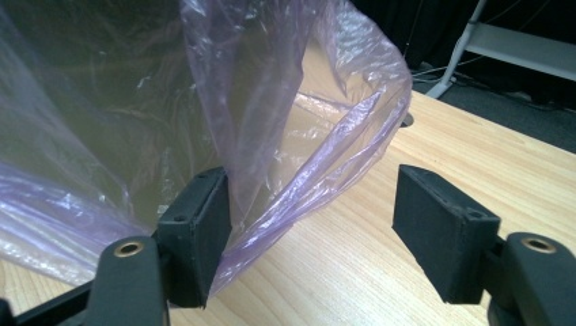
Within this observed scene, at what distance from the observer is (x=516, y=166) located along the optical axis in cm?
32.1

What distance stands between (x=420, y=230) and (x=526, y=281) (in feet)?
0.108

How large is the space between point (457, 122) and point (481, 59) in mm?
1751

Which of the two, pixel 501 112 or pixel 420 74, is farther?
pixel 420 74

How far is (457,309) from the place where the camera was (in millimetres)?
205

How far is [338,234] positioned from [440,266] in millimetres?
171

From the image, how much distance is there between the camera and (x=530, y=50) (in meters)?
1.477

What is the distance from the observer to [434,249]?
7.9 centimetres

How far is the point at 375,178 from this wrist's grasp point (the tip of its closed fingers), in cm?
19.8

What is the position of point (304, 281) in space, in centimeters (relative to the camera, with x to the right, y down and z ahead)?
(1.3, 8.6, 21.3)

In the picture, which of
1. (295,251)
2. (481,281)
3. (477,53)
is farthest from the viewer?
(477,53)

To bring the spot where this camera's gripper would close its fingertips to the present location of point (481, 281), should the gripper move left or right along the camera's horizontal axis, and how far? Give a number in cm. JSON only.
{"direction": "right", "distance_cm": 3.7}

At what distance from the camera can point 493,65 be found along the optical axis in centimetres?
173.4

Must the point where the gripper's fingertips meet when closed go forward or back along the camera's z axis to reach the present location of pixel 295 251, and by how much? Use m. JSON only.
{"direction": "forward", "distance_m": 0.117}

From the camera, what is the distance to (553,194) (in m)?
0.293

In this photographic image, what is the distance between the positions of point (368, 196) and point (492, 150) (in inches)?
7.09

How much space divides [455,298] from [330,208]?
0.627 ft

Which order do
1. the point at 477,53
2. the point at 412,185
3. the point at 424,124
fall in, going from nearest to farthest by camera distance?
1. the point at 412,185
2. the point at 424,124
3. the point at 477,53

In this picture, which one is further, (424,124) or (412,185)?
(424,124)

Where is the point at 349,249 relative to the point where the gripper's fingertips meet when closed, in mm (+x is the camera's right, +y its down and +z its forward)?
(41, 62, 122)

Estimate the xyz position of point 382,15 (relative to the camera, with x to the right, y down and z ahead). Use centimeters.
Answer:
(62.9, -97.6, 194.6)

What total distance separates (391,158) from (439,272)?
0.254m

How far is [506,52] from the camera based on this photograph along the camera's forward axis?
4.990 ft

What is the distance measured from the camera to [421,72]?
1874 millimetres

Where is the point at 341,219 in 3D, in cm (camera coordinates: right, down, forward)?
(4.7, 4.9, 25.5)

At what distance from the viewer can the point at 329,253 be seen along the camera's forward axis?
231mm

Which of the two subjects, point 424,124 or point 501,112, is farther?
point 501,112
